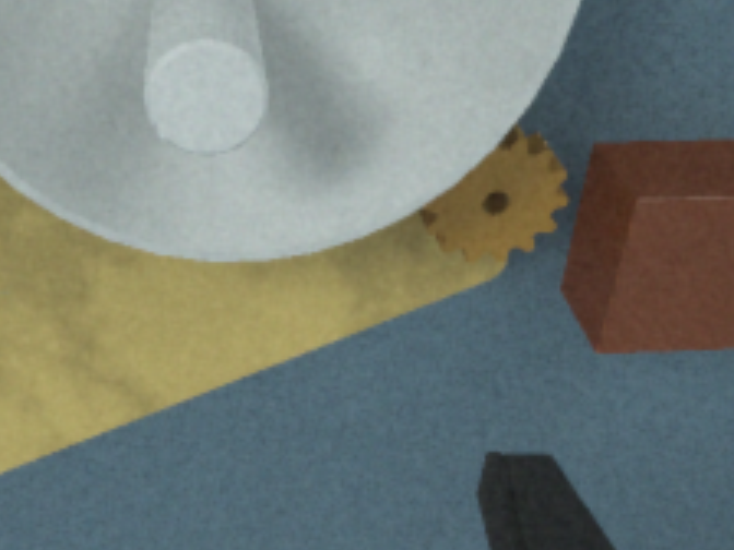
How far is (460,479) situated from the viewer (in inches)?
15.33

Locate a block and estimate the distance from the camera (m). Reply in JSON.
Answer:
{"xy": [673, 243], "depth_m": 0.291}

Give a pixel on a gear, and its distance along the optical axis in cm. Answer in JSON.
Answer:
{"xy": [509, 207], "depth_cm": 30.2}

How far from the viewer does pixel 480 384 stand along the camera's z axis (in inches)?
14.23

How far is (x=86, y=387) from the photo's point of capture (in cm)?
33.1

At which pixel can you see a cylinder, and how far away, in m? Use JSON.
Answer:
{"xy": [204, 57], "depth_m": 0.197}

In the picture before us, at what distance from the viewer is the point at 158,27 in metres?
0.214
